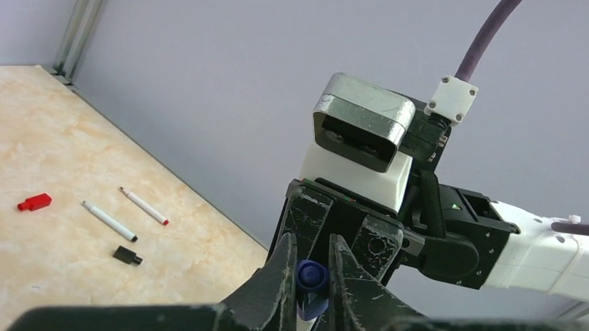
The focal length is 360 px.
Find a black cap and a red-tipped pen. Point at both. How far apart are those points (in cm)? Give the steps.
Black cap: pixel (127, 256), depth ≈ 45.2 cm
Red-tipped pen: pixel (144, 206), depth ≈ 54.0 cm
Gap across the image ≈ 6.4 cm
Depth gap = 54.0 − 45.2 = 8.8 cm
Total distance = √(gap across the image² + depth gap²) = √(6.4² + 8.8²) = 10.9 cm
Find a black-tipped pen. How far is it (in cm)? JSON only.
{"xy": [109, 221], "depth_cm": 47.8}
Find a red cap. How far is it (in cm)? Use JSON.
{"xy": [34, 201], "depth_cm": 42.6}
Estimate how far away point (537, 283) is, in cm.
28.9
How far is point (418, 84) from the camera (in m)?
0.583
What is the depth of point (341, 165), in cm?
19.5
